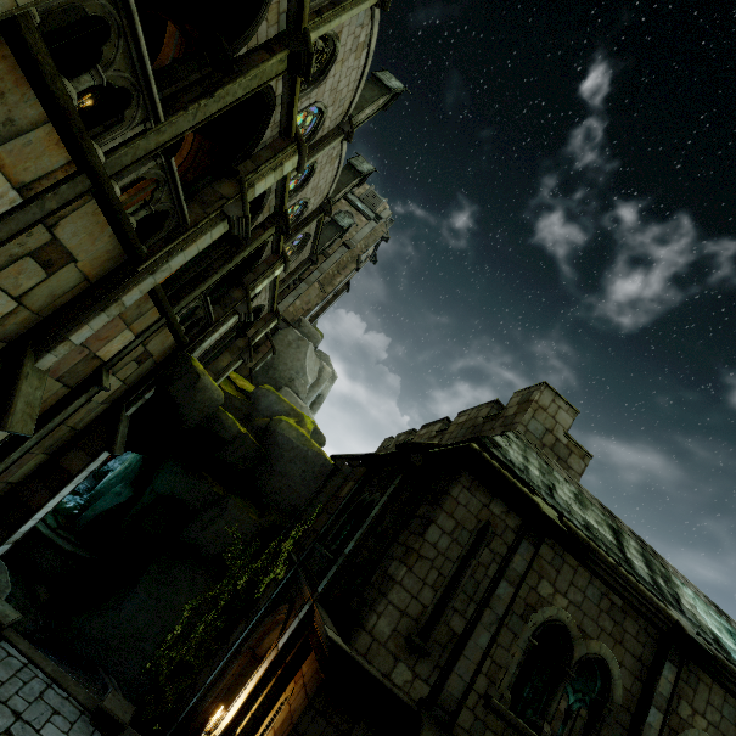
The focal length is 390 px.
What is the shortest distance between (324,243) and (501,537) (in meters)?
27.5

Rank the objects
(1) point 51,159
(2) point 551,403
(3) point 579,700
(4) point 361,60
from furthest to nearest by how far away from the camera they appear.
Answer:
(4) point 361,60
(3) point 579,700
(2) point 551,403
(1) point 51,159

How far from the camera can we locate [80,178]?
655 centimetres

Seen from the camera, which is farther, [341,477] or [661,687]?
[341,477]

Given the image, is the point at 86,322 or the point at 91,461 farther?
the point at 91,461

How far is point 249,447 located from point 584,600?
1513 centimetres

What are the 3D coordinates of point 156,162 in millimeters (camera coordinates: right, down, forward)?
(-4033, -3914, 7531)

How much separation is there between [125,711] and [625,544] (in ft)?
43.9

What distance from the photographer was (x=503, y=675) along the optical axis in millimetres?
6869

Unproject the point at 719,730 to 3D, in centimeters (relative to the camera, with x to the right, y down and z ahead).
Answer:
(710, 732, 768)

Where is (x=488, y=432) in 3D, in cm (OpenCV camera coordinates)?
(359, 193, 1150)

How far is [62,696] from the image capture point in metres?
9.57

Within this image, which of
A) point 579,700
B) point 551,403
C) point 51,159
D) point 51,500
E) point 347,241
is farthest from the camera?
point 347,241

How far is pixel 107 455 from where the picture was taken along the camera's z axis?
13483 millimetres

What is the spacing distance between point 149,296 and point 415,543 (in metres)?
9.27

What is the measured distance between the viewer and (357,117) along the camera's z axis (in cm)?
2023

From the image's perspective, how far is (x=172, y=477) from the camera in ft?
59.4

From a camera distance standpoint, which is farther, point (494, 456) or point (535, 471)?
point (535, 471)

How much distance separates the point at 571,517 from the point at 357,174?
24.7 m

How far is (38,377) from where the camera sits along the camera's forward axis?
8.24m

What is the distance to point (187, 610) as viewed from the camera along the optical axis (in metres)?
14.2

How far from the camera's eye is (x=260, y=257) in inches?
621

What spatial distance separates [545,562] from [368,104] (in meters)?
21.7
